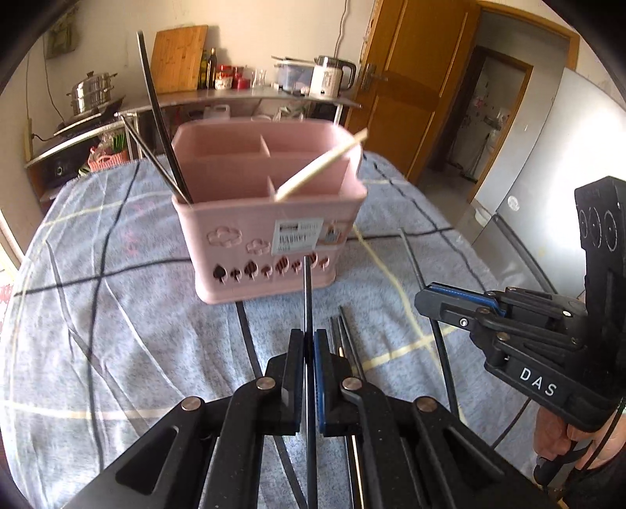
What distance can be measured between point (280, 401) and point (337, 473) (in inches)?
5.21

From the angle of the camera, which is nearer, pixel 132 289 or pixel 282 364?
pixel 282 364

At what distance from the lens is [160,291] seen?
0.684 ft

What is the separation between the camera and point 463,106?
6.667ft

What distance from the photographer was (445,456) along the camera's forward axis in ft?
0.142

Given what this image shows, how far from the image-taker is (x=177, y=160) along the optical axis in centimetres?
13.8

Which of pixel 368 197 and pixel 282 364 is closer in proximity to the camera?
pixel 282 364

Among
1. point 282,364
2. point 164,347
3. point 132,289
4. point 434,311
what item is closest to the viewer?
point 282,364

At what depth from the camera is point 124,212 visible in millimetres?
266

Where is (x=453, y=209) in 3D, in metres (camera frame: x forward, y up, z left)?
(2.105, 0.666, -1.476)

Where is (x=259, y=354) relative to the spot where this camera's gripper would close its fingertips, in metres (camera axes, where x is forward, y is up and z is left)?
(0.062, -0.032, 0.043)

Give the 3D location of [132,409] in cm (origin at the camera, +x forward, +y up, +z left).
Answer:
(13.2, -11.0, 14.5)

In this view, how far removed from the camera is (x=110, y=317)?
0.175m

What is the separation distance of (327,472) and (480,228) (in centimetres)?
262.4

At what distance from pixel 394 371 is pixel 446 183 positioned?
10.237 feet

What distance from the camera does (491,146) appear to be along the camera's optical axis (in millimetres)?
2511

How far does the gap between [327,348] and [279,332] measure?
113mm

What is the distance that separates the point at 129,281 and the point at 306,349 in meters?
0.215

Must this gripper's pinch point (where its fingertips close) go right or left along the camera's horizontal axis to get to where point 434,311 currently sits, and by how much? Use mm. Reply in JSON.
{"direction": "right", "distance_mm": 78}

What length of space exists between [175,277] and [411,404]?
0.774 ft

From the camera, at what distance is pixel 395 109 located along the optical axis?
1178 mm

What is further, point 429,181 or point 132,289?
point 429,181

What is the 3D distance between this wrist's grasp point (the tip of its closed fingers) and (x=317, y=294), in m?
0.115

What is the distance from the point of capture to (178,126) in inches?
40.94

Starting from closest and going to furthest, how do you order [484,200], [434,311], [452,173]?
[434,311], [484,200], [452,173]

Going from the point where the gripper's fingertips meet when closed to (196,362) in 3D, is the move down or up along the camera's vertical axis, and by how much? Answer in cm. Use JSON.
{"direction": "down", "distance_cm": 3.8}

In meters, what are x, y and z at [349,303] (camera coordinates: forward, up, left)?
(0.243, -0.030, -0.040)
